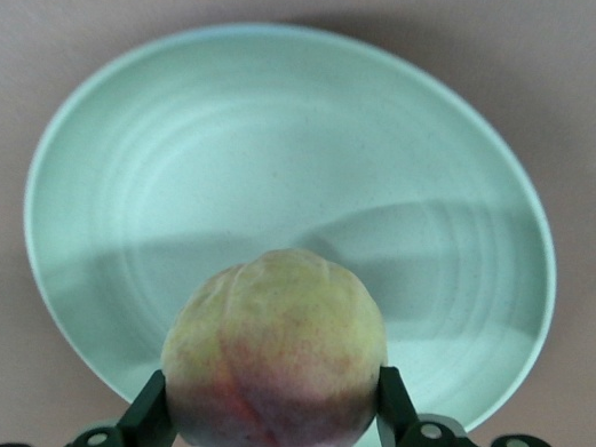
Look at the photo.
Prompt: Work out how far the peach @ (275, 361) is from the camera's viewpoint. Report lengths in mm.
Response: 124 millimetres.

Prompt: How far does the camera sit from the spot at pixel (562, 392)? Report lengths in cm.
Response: Maybe 22.1 centimetres.

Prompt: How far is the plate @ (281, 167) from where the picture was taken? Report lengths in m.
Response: It's roughly 0.185 metres from the lens.

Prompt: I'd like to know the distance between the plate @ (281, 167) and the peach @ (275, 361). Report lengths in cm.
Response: I'd say 8.7 centimetres.

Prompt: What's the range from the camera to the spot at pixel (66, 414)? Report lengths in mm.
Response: The camera is 302 millimetres from the spot at pixel (66, 414).

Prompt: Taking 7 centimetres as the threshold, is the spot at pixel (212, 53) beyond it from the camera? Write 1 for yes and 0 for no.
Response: 1

